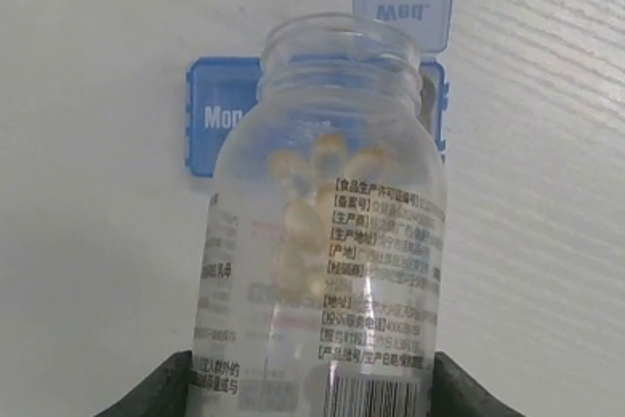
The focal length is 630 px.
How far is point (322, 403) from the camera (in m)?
0.109
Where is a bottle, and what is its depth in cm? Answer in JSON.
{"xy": [324, 233], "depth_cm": 11.4}
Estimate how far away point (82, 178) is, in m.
0.240
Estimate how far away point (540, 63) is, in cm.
21.1
